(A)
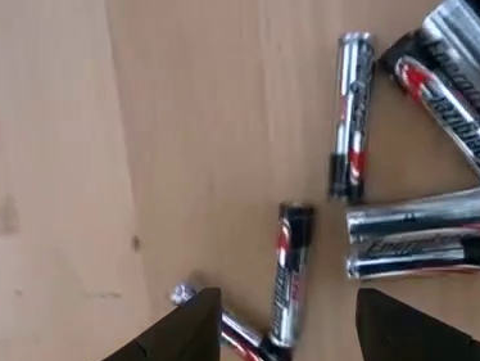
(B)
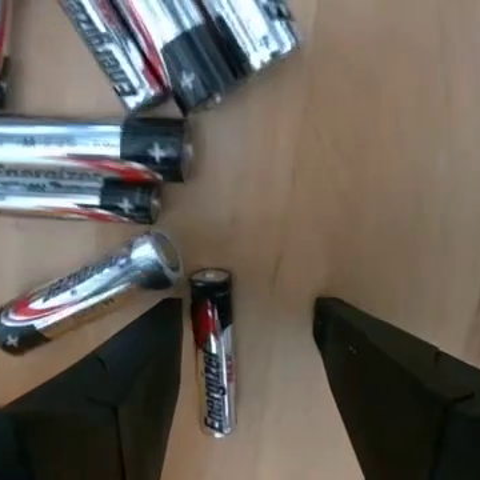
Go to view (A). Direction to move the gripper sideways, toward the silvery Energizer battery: right.
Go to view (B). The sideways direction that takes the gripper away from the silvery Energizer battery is right.
